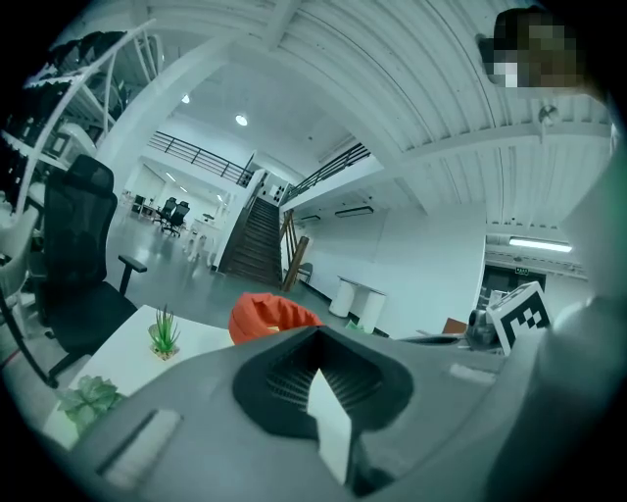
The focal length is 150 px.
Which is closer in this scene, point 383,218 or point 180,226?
point 383,218

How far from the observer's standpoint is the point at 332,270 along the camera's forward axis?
368.5 centimetres

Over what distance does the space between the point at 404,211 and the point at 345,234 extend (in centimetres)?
153.1

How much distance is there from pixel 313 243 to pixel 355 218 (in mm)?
1677

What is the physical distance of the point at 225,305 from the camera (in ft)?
5.024

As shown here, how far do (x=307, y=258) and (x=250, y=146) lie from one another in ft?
16.612

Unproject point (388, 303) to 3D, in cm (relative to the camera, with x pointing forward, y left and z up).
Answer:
(231.8, -125.0, -87.2)

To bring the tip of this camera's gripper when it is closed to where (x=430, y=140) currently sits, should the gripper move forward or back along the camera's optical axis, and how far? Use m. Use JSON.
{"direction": "forward", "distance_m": 1.106}

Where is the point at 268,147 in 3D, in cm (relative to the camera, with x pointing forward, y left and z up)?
(477.3, 176.7, 399.1)

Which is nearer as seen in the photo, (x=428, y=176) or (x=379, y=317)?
(x=428, y=176)

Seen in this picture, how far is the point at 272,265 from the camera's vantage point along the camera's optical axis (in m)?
3.381

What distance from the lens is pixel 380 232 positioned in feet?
9.603

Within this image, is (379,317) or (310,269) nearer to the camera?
(379,317)

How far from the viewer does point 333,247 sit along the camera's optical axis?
393.6 cm

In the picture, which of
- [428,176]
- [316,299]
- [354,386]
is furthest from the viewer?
[316,299]

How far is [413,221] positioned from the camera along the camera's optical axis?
2.407 meters

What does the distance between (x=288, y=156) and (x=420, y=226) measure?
16.825 ft

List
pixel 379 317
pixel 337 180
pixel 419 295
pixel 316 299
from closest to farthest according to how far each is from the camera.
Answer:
pixel 419 295 → pixel 379 317 → pixel 337 180 → pixel 316 299

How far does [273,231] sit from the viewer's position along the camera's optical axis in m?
4.330

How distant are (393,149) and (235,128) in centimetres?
564.9

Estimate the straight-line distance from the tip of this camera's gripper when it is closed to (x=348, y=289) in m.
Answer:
2.661

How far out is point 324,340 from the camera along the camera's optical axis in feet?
0.321

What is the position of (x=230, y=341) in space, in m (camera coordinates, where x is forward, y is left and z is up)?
(0.352, 0.243, -0.255)

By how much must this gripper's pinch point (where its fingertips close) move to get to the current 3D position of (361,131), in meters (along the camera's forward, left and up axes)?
(1.231, -0.498, 1.404)

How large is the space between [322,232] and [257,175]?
8.289 ft

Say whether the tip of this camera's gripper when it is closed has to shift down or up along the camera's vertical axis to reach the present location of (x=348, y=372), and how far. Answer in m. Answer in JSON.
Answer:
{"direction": "down", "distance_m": 0.018}

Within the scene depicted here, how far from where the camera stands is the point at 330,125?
3.515 metres
